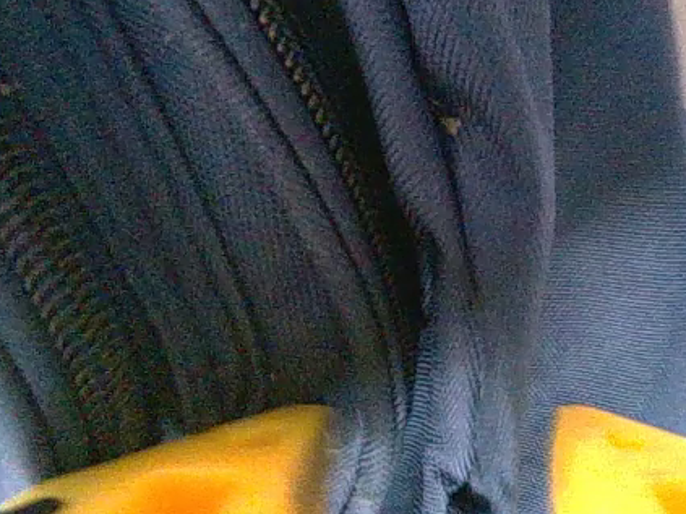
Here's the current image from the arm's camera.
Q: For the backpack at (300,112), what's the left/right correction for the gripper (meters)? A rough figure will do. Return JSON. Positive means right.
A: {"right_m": -0.02}
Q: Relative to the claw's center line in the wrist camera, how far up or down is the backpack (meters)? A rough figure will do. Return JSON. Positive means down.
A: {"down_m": -0.05}
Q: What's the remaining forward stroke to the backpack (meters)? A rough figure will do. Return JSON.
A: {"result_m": 0.01}
